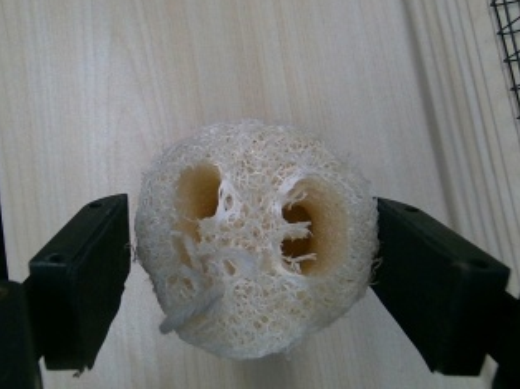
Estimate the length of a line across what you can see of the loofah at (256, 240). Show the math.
Actual span ≈ 5.7 cm
Edge pixels: (256, 121), (256, 356)
Span in the image = 356 - 121 = 235 px
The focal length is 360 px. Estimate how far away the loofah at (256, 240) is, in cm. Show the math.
Distance from the camera = focal length × actual span / span in the image = 360 × 5.7 / 235 = 8.7 cm
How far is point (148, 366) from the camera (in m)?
0.166
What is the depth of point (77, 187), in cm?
17.6
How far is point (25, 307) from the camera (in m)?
0.061
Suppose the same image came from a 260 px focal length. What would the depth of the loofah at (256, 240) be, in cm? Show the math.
Distance from the camera = focal length × actual span / span in the image = 260 × 5.7 / 235 = 6.3 cm
